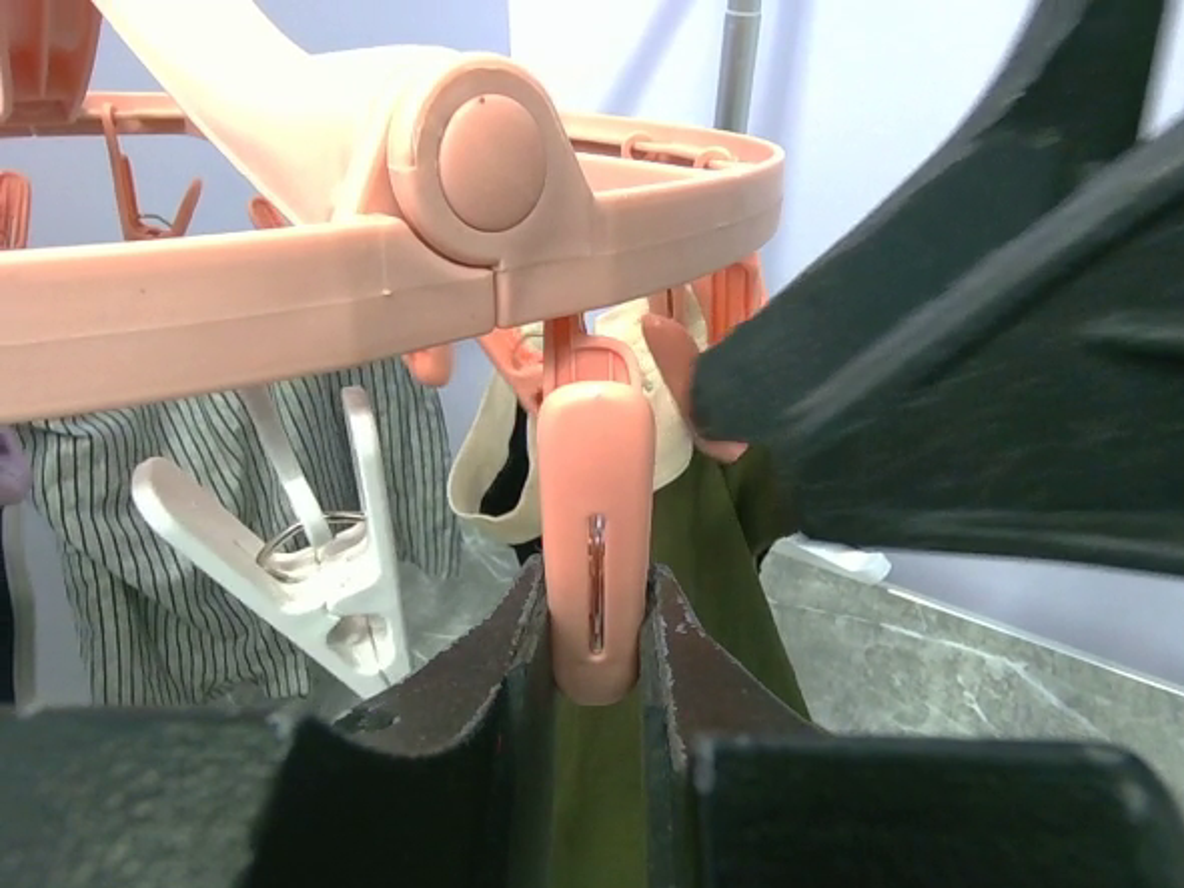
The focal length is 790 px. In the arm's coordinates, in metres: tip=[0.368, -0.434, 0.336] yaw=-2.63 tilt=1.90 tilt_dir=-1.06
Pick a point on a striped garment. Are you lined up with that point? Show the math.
Striped garment: pixel (167, 640)
Where the gripper would land if lowered vertically: (607, 579)
Gap right in the image ≈ -0.283 m
Gap up in the image ≈ 0.233 m, after correcting for the viewing angle (in raw pixels, the point is below the landing spot)
Image right, in the arm's axes = (cos(yaw), sin(yaw)) = (cos(-2.63), sin(-2.63)) = (-0.872, -0.490)
Image up, in the arm's axes = (-sin(yaw), cos(yaw)) = (0.490, -0.872)
Move = gap right · image right + gap up · image up = -0.283 · (-0.872, -0.490) + 0.233 · (0.490, -0.872) = (0.361, -0.065) m
Goal = tip + move = (0.368, -0.434) + (0.361, -0.065) = (0.729, -0.499) m
Distance to move = √(0.361² + (-0.065)²) = 0.367 m
Lined up (within 0.02 m)? 0.367 ≥ 0.02, so no
